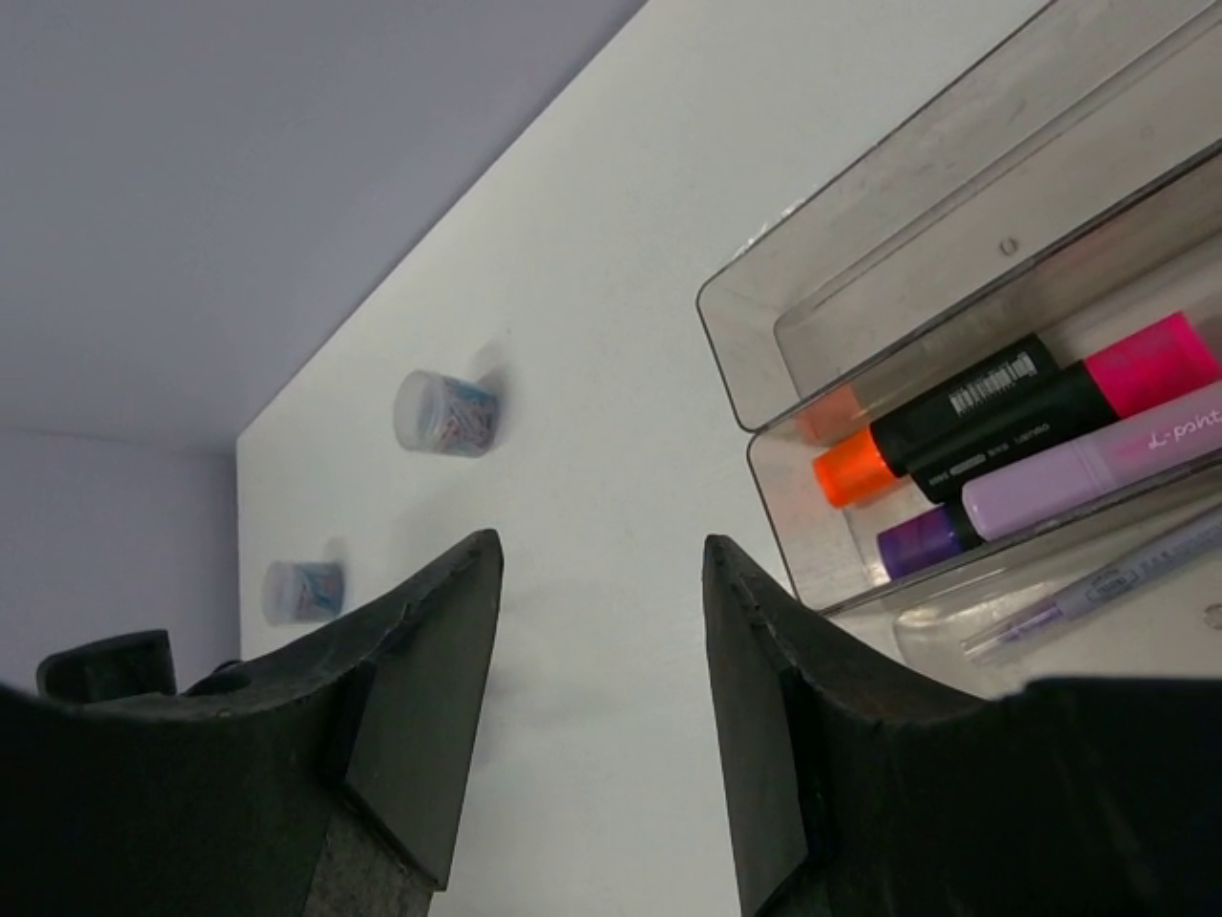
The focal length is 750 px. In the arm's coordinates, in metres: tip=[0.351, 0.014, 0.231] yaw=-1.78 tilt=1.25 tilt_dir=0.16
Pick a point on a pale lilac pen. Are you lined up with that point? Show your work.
Pale lilac pen: at (1089, 461)
Where the gripper would land, going straight down: (984, 578)
Gap right in the picture ≈ 0.037 m
Gap up in the picture ≈ 0.038 m
Picture right, in the arm's axes = (cos(yaw), sin(yaw)) = (cos(-1.78), sin(-1.78)) = (-0.208, -0.978)
Picture up, in the arm's axes = (-sin(yaw), cos(yaw)) = (0.978, -0.208)
Move = gap right × picture right + gap up × picture up = 0.037 × (-0.208, -0.978) + 0.038 × (0.978, -0.208) = (0.029, -0.044) m
Goal = tip + move = (0.351, 0.014) + (0.029, -0.044) = (0.380, -0.030) m
Length of the move = √(0.029² + (-0.044)²) = 0.053 m
Lined up (within 0.02 m)? 0.053 ≥ 0.02, so no
